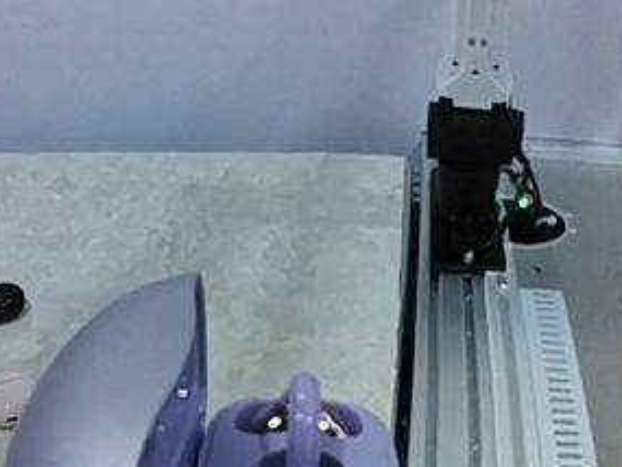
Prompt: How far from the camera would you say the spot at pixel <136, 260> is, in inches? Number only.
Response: 27.3

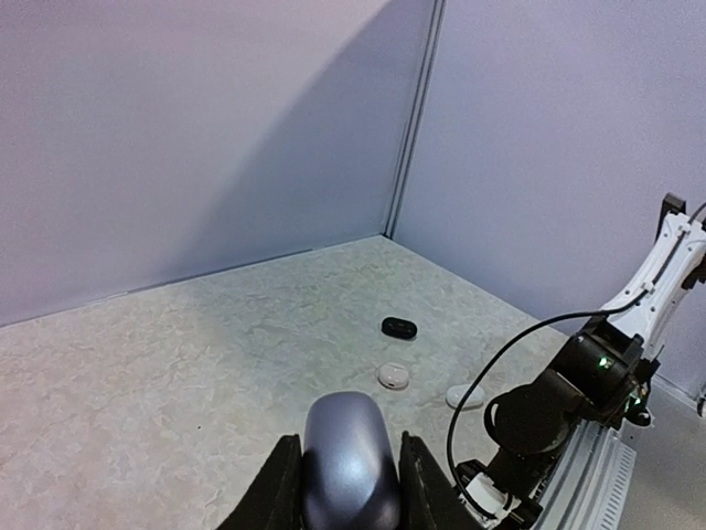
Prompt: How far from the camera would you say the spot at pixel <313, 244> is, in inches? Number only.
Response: 38.2

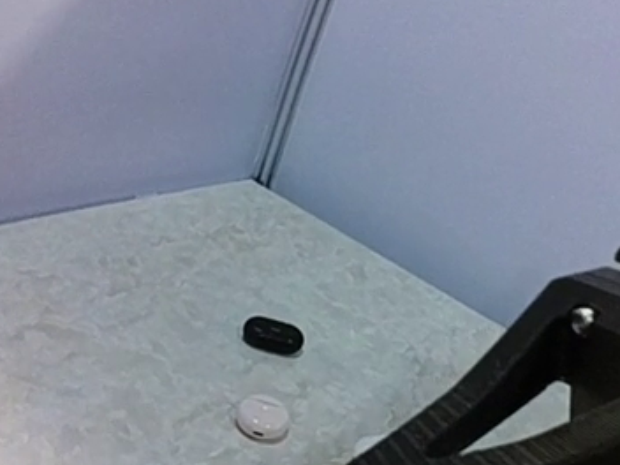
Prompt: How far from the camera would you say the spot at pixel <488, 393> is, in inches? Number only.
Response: 4.4

